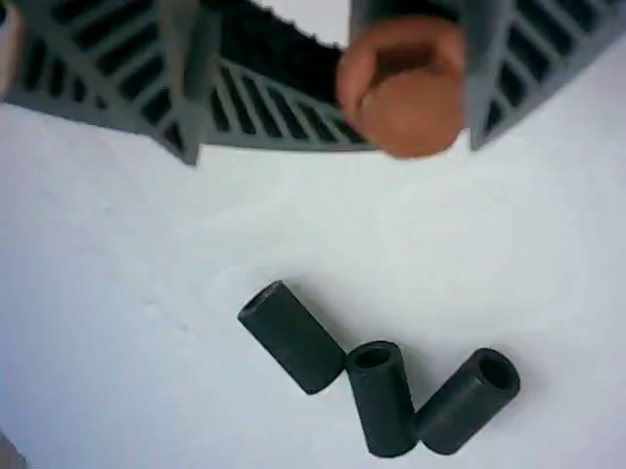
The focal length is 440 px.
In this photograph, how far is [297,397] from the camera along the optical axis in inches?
8.56

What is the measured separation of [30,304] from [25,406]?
4.3cm

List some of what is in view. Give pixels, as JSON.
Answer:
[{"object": "copper-coloured metal bolt", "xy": [404, 91]}]

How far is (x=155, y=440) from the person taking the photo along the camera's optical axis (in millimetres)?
192

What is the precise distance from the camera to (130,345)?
0.671 ft

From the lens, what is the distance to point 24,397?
0.186 metres

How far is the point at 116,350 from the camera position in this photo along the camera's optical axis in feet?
0.663

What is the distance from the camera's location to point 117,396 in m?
0.196

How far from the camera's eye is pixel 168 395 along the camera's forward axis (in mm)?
201

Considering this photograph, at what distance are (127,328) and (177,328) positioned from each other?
22mm

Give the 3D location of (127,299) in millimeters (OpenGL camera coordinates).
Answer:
(-83, -34, -212)

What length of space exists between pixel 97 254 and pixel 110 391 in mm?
64

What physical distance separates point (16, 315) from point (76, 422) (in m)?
0.054

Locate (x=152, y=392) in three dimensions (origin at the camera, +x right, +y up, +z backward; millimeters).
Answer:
(-67, -73, -200)

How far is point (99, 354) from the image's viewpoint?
200 mm
